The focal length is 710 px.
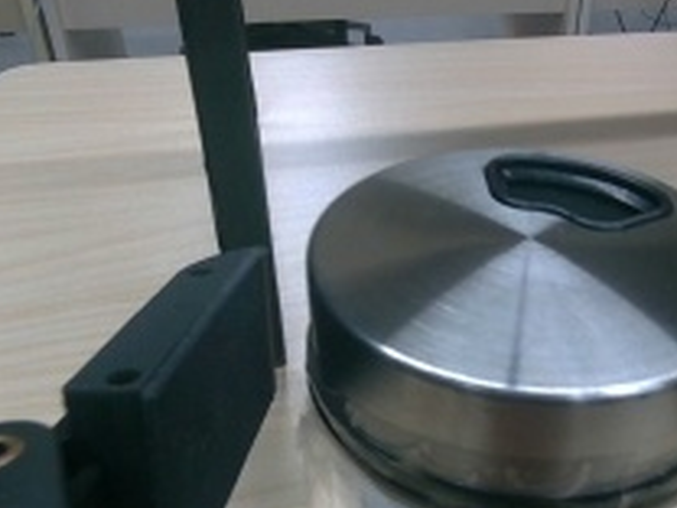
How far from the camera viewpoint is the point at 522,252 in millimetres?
82

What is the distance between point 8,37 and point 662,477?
1974mm

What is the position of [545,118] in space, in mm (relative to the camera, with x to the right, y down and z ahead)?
(119, -78, 393)

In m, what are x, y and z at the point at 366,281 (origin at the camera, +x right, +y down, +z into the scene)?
(0.003, 0.003, 0.079)

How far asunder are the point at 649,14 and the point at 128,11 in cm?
118.9

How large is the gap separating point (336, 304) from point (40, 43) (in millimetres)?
1636

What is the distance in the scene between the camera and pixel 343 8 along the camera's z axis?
5.095 feet

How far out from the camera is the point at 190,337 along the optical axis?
0.263ft

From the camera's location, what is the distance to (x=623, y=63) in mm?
462

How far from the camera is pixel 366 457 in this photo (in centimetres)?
7.7

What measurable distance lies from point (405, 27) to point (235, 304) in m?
1.621

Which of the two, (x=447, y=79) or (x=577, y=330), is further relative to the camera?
(x=447, y=79)

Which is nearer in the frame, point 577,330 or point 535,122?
point 577,330

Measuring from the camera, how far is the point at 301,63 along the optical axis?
19.28 inches

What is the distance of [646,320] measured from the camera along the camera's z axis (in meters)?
0.070

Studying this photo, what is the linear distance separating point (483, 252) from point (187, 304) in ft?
0.117

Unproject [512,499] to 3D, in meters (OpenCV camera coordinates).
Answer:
(0.017, 0.024, 0.069)

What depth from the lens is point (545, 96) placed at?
42.2cm

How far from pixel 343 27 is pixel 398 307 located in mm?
1622

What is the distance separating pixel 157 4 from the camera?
152.8cm

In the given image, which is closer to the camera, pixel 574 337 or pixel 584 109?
pixel 574 337
